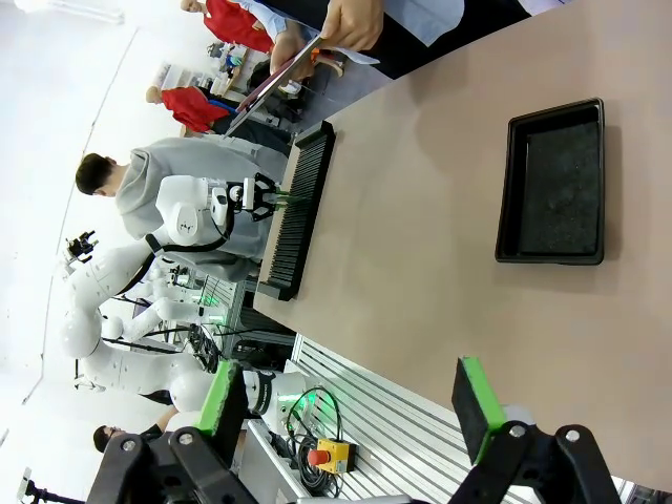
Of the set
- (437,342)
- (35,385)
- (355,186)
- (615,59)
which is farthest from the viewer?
(35,385)

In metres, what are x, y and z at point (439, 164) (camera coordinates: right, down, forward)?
(0.167, -0.157, 0.589)

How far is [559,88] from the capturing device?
0.398 meters

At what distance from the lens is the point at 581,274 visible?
0.343 m

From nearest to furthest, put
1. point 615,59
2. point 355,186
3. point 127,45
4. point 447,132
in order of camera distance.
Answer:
point 615,59
point 447,132
point 355,186
point 127,45

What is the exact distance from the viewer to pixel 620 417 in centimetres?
26.4

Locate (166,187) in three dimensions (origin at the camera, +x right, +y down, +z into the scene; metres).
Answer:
(-0.448, -0.192, 0.910)

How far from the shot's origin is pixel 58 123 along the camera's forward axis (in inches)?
155.92

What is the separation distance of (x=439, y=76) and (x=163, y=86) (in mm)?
5317

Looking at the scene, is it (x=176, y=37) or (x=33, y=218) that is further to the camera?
(x=176, y=37)

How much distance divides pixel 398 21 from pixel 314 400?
0.978 meters

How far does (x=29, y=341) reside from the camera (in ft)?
13.010

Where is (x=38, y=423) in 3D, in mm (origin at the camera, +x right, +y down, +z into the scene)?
(-3777, 2062, 3366)

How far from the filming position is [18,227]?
381.8 cm

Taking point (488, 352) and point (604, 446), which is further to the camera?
point (488, 352)

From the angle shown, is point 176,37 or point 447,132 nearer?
point 447,132

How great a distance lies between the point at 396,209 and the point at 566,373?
418mm

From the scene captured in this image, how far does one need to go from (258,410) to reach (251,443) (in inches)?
11.01

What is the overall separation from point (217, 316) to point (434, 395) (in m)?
1.817

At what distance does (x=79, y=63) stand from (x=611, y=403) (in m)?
6.151

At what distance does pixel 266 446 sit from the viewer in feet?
3.635

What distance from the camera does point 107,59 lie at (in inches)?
164.46

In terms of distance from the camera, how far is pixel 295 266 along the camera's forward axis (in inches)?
36.90
